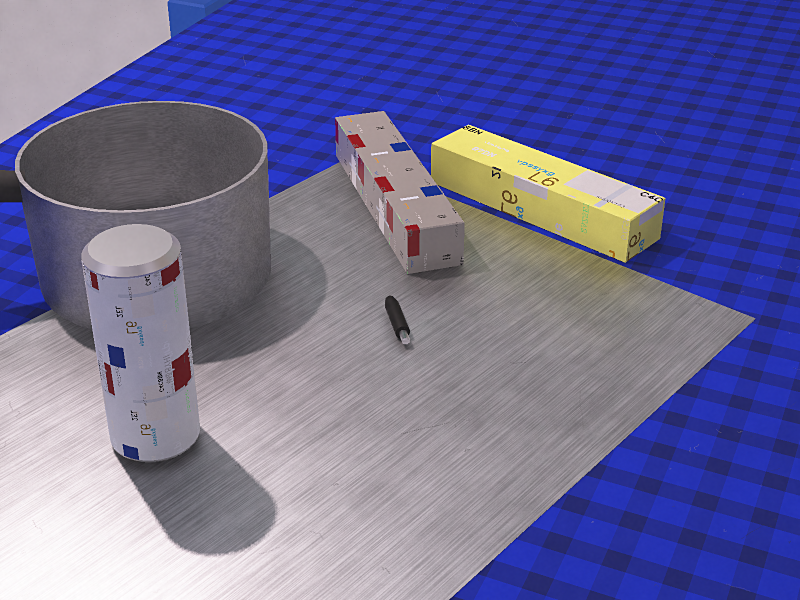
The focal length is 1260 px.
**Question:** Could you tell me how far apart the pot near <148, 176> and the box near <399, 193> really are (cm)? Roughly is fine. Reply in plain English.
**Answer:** In the real scene, the pot near <148, 176> and the box near <399, 193> are separated by 19 cm, point to point.

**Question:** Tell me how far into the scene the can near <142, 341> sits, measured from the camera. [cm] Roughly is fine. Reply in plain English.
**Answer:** The can near <142, 341> sits 68 cm from the camera.

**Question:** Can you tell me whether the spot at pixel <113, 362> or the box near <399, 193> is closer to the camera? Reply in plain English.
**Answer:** Out of the spot at pixel <113, 362> and the box near <399, 193>, closest to the camera is the spot at pixel <113, 362>.

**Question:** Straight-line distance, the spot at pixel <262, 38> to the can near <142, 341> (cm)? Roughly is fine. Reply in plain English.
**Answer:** The distance of the spot at pixel <262, 38> from the can near <142, 341> is about 68 cm.

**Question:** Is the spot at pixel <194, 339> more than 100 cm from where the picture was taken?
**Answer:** no

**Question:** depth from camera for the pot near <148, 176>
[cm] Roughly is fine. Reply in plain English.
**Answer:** Relative to the camera, the pot near <148, 176> sits at a depth of 96 cm.

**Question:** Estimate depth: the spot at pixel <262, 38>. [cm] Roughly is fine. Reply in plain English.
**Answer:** The spot at pixel <262, 38> has a depth from the camera of 129 cm.

